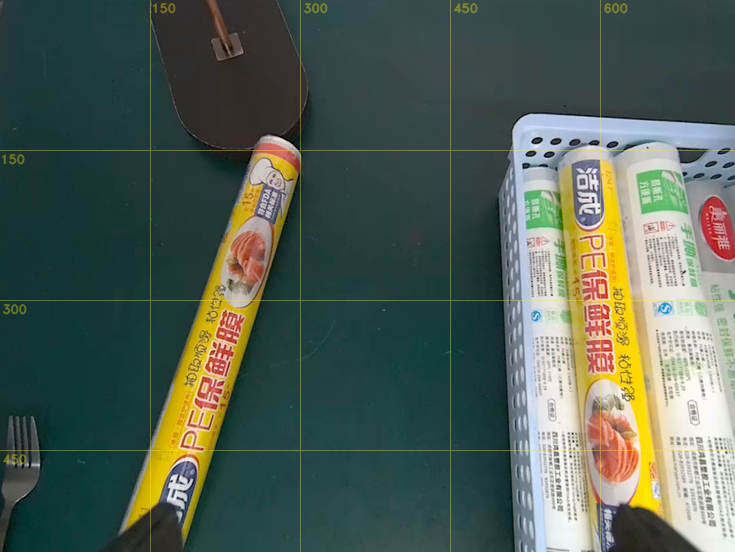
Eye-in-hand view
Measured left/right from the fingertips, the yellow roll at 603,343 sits 128 mm right.
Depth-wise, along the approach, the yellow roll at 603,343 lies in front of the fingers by 175 mm.
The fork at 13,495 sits 355 mm from the gripper's fingertips.
